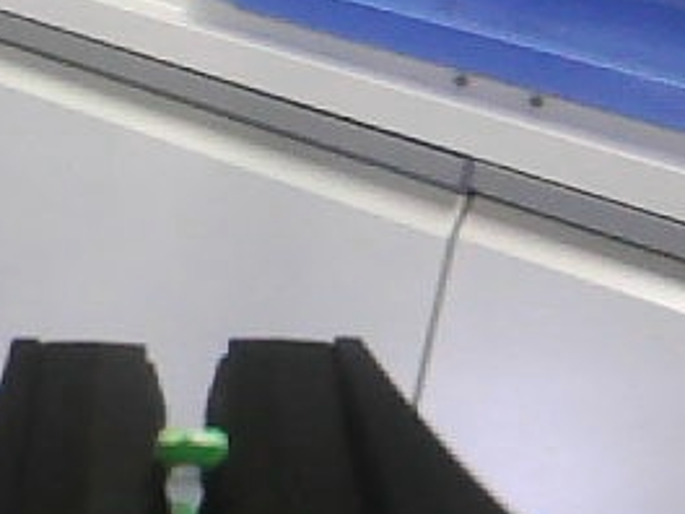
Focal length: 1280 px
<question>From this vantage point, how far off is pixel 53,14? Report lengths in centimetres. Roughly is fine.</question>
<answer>73 cm.</answer>
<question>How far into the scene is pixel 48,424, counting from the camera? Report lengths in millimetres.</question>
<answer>109 mm.</answer>
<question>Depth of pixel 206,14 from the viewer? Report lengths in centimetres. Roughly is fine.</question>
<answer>71 cm.</answer>
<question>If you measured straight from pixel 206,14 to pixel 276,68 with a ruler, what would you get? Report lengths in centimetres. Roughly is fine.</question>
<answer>6 cm.</answer>
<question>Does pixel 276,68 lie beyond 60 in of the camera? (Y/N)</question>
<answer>N.</answer>
